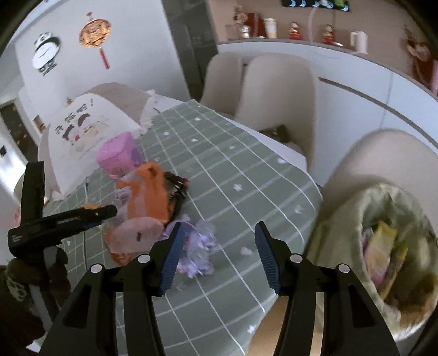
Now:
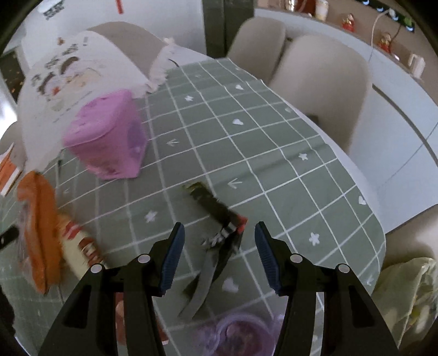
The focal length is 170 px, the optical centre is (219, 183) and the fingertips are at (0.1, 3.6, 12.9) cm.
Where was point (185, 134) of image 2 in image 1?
[164, 153]
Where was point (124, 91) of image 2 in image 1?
[126, 132]
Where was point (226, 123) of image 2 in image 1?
[187, 143]
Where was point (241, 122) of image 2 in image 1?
[196, 140]
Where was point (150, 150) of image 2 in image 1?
[146, 165]
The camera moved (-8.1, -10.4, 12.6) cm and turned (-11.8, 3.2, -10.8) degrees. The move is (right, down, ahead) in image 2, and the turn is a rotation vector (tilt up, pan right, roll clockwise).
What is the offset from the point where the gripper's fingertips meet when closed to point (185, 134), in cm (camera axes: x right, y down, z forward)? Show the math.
Match in image 1: (164, 153)
Lens distortion: small
Corrected for the turn = (164, 153) rotated by (11.8, -3.2, 10.8) degrees = (160, 102)
Parallax in y = 102 - 134 = -32 px
Pixels from centre = 102 - 183 = -81 px
Depth = (focal length × move down - pixels from centre × move ahead) / parallax = (170 × (-10.4) - (-81) × 12.6) / (-32) = (-1768 - (-1020.6)) / (-32) = -747.4 / (-32) = 23.4 cm
Right of the camera ≈ -4.9 cm
Down from the camera ≈ -7.1 cm
Offset = (right, down, depth) - fingertips = (-4.9, -7.1, 23.4) - (0.1, 3.6, 12.9) = (-5.0, -10.7, 10.5) cm
Between the fingers? no
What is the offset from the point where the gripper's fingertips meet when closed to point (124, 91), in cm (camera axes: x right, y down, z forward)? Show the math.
Match in image 1: (126, 132)
Lens distortion: large, but it has little effect on this depth
Corrected for the turn = (126, 132) rotated by (11.8, -3.2, 10.8) degrees = (119, 68)
Parallax in y = 68 - 91 = -23 px
Pixels from centre = 68 - 183 = -115 px
Depth = (focal length × move down - pixels from centre × move ahead) / parallax = (170 × (-10.4) - (-115) × 12.6) / (-23) = (-1768 - (-1449)) / (-23) = -319 / (-23) = 13.9 cm
Right of the camera ≈ -10.0 cm
Down from the camera ≈ -9.7 cm
Offset = (right, down, depth) - fingertips = (-10.0, -9.7, 13.9) - (0.1, 3.6, 12.9) = (-10.1, -13.3, 1.0) cm
Between the fingers? no
